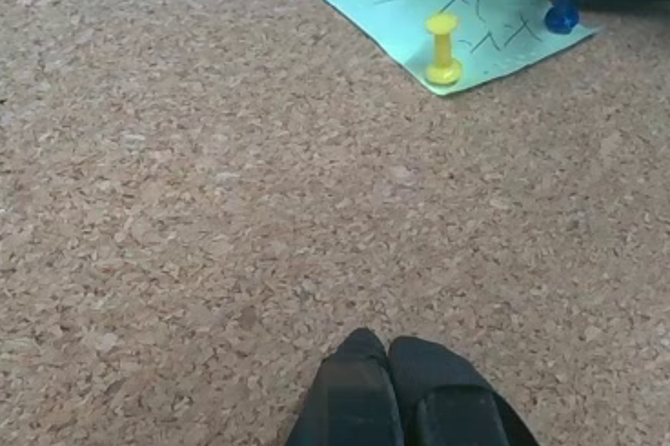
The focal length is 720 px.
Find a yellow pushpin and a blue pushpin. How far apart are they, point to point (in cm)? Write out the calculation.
Yellow pushpin: pixel (445, 70), depth ≈ 14.8 cm
Blue pushpin: pixel (561, 15), depth ≈ 16.6 cm
Offset across the image ≈ 3.6 cm
Depth offset = 16.6 - 14.8 = 1.8 cm
Distance = √(offset across the image² + depth offset²) = √(3.6² + 1.8²) = 4.0 cm
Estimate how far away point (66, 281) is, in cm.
11.1
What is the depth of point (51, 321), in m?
0.11
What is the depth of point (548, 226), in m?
0.13
